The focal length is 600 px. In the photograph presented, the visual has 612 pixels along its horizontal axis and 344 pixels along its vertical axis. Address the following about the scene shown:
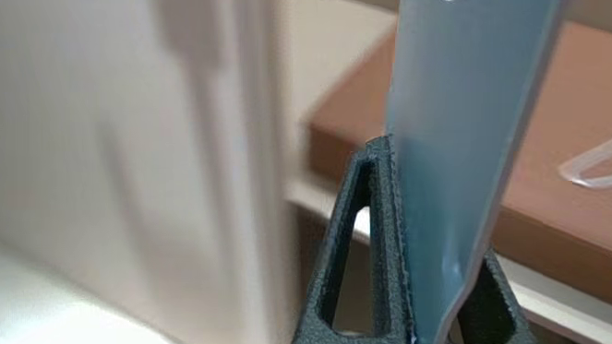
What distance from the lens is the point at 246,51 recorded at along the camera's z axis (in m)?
0.54

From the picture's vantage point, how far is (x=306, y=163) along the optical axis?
810 millimetres

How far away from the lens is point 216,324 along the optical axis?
3.106 feet

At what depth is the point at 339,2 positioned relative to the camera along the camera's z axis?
1.09m

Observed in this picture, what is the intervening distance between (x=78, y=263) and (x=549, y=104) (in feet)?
2.77

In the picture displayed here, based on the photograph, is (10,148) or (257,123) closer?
(257,123)

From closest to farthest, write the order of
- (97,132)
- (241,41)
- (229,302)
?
(241,41)
(97,132)
(229,302)

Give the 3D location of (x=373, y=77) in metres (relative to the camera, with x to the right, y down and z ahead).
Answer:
(0.090, -0.127, 0.806)

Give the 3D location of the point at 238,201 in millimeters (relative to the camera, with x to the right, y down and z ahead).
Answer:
(-79, 34, 691)

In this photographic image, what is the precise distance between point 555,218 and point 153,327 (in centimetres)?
76.7

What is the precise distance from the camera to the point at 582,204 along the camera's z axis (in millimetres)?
652

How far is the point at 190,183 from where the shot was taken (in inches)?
28.21

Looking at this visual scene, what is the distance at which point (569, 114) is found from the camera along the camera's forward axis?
0.75 metres

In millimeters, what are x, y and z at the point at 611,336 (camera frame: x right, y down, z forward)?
(340, 183, 636)

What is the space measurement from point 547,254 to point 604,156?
14.2 centimetres

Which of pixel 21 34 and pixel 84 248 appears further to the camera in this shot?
pixel 84 248

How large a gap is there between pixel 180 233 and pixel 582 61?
61.3cm

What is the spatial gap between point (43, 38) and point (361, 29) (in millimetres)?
533

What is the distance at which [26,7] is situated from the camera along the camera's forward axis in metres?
0.66

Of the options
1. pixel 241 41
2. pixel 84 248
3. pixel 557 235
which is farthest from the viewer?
pixel 84 248

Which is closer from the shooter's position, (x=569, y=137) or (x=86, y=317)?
(x=569, y=137)

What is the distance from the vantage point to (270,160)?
0.65m

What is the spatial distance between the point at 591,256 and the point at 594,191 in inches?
3.07
